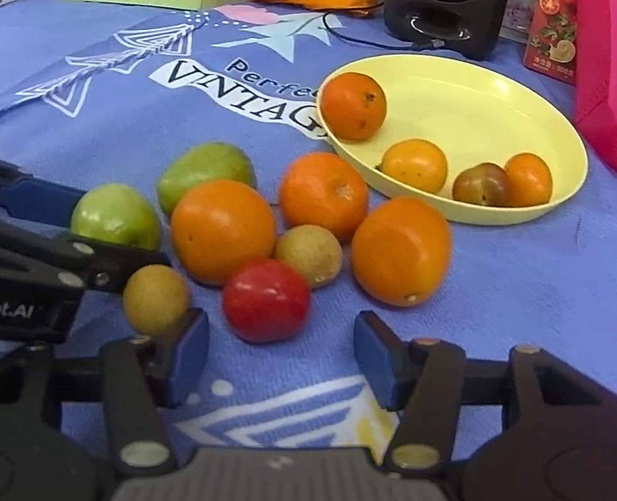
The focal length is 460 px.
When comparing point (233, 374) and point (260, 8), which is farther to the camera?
point (260, 8)

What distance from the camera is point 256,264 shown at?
16.4 centimetres

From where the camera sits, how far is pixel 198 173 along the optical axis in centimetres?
19.9

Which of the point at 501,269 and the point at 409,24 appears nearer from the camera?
the point at 501,269

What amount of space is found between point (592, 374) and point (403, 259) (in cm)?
9.8

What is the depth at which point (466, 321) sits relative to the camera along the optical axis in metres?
0.18

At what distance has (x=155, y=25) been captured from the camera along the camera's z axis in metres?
0.41

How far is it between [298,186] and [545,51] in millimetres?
340

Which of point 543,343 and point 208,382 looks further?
point 543,343

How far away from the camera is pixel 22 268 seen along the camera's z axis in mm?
101

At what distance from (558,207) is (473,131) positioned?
0.281ft

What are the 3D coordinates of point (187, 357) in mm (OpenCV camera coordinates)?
(-28, 26, 104)

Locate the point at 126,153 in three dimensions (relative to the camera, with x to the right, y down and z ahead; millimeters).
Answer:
(-107, -56, 253)

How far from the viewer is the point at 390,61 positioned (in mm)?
335

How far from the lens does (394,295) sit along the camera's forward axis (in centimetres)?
17.6

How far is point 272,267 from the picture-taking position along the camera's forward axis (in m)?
0.16

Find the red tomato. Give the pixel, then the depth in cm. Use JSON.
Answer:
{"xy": [266, 302], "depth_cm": 15.4}

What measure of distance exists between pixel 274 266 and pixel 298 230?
0.03m
